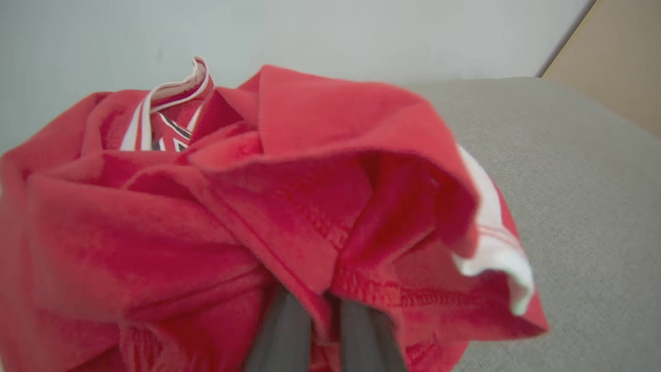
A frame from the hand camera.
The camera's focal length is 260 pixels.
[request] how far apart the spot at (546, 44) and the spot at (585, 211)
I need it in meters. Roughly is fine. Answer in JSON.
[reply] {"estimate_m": 0.71}
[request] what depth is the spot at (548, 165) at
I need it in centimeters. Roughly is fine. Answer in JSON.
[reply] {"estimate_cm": 29}
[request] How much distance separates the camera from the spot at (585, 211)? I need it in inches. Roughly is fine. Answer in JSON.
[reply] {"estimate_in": 10}
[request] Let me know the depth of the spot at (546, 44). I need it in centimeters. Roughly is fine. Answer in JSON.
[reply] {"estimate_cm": 66}
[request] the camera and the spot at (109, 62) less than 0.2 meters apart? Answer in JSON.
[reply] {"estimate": false}
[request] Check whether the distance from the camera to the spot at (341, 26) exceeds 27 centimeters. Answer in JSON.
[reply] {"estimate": true}
